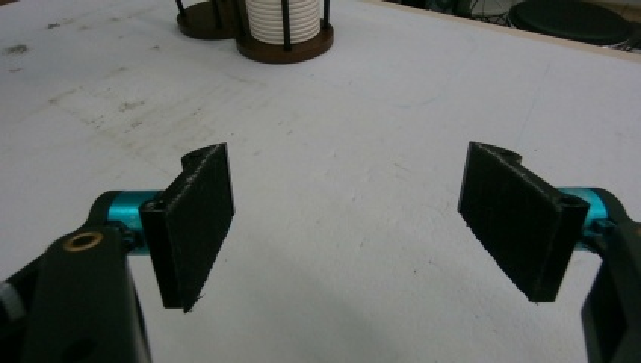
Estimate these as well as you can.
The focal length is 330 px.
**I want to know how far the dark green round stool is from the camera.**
around 90.6 centimeters

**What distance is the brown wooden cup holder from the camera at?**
around 39.2 centimeters

